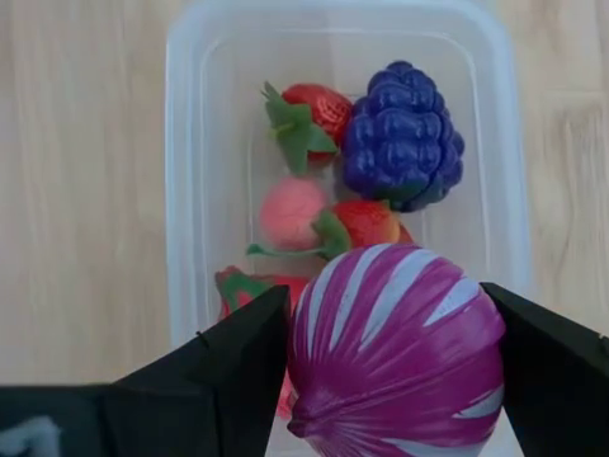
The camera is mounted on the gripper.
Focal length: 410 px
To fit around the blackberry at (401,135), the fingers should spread 5 cm.
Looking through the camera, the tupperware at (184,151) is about 19 cm away.
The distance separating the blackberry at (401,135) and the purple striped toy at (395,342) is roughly 9 cm.
